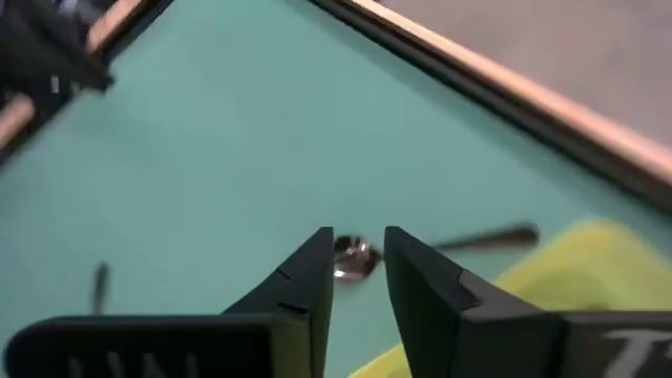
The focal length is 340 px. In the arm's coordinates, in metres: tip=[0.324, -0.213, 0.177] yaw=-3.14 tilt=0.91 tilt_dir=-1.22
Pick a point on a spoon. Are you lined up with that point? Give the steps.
Spoon: pixel (358, 257)
Spot straight below the gripper: (442, 314)
Gap right in the image ≈ -0.060 m
Gap up in the image ≈ 0.046 m
Image right, in the arm's axes = (cos(yaw), sin(yaw)) = (cos(-3.14), sin(-3.14)) = (-1.000, -0.002)
Image up, in the arm's axes = (-sin(yaw), cos(yaw)) = (0.002, -1.000)
Move = gap right · image right + gap up · image up = -0.060 · (-1.000, -0.002) + 0.046 · (0.002, -1.000) = (0.060, -0.046) m
Goal = tip + move = (0.324, -0.213) + (0.060, -0.046) = (0.384, -0.259) m
Length of the move = √(0.060² + (-0.046)²) = 0.076 m
Lined up (within 0.02 m)? 0.076 ≥ 0.02, so no
